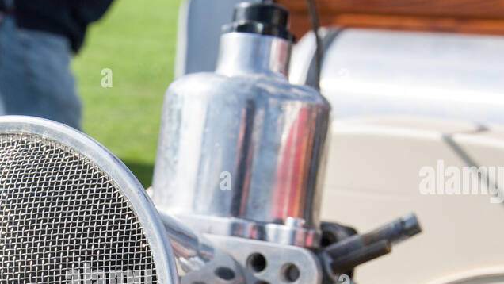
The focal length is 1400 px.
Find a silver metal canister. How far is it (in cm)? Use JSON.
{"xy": [244, 138], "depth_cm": 66.0}
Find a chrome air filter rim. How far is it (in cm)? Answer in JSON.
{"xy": [162, 280], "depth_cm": 56.2}
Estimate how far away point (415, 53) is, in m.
0.914
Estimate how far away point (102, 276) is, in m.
0.577
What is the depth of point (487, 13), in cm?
93.3
